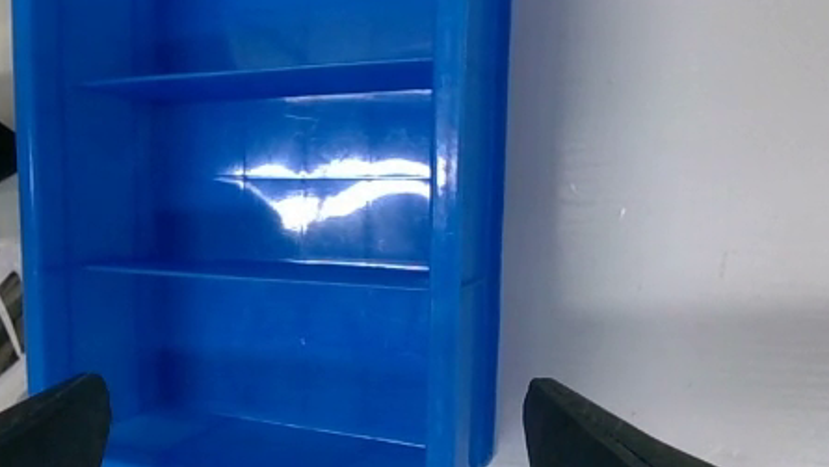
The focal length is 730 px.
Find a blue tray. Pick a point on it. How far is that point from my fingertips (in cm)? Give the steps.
Where the fingertips would meet: at (313, 391), depth ≈ 14.9 cm
Blue tray: at (261, 41), depth ≈ 34.7 cm
Ahead = object depth - fingertip depth = 34.7 - 14.9 = 19.8 cm
Right of the fingertips ≈ -3.3 cm
Down from the fingertips ≈ -14.1 cm
Distance = √(ahead² + right² + down²) = √(19.8² + (-3.3)² + (-14.1)²) = 24.5 cm
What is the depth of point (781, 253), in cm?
27.0
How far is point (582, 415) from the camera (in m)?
0.12
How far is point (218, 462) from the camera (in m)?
0.31
